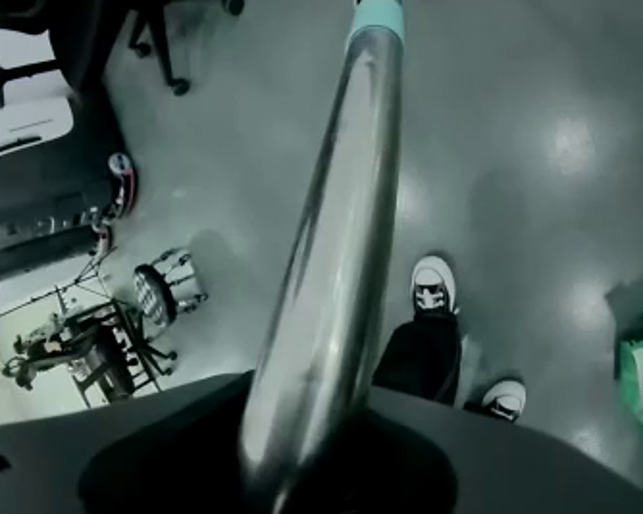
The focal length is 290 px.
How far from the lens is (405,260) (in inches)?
29.69

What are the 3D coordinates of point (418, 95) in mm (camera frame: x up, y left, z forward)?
(356, -228, 588)

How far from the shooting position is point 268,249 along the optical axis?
3.309 feet

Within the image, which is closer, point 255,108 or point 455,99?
point 455,99

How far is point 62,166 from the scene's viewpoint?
1.069m

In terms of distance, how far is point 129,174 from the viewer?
1303 mm

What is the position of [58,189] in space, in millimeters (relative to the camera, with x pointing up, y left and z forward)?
(311, 1290, 1063)

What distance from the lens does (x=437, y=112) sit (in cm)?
58.3

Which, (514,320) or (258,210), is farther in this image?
(258,210)

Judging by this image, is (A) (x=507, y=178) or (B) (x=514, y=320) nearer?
(A) (x=507, y=178)

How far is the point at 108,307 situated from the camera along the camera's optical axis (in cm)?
232.8

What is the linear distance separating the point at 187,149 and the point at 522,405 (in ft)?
4.626

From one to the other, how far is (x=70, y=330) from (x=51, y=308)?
291 millimetres

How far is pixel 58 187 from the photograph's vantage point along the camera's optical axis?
1.061 meters

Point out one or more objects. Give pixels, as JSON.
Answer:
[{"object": "metal handle", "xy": [337, 197]}]

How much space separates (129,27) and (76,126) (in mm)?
599

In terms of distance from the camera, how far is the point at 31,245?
1.491 m

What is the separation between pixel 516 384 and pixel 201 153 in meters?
1.269
